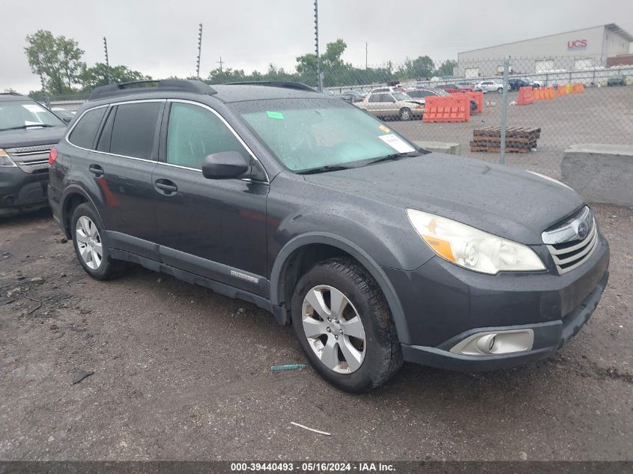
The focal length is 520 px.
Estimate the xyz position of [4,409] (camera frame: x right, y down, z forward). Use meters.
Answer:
(-1.84, 1.01, 3.05)

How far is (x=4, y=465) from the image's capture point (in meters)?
2.58

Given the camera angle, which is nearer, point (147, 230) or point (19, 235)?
point (147, 230)

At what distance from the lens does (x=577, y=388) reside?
9.84 feet

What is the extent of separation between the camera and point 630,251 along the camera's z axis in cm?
514

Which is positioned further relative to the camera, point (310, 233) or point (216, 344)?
point (216, 344)

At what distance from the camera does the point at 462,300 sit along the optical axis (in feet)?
8.01

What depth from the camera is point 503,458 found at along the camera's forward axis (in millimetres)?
2480

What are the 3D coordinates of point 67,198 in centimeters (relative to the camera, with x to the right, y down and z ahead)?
(-240, -37, 498)

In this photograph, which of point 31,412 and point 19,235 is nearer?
point 31,412

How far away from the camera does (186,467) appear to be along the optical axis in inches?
98.8

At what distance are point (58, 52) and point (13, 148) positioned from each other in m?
44.8

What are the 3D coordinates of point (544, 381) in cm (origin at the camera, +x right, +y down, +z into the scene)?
(135, 86, 308)

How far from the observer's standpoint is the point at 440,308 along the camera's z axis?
250 cm

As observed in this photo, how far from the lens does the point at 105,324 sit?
4133mm

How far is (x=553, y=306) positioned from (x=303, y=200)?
1.45 metres

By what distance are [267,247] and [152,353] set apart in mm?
1205

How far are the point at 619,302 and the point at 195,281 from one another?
328 cm

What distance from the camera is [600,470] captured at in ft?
7.78

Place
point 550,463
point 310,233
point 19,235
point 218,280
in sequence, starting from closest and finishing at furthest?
point 550,463 → point 310,233 → point 218,280 → point 19,235

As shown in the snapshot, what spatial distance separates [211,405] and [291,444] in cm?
60

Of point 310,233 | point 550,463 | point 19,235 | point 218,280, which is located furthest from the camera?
point 19,235

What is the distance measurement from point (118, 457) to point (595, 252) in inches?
112
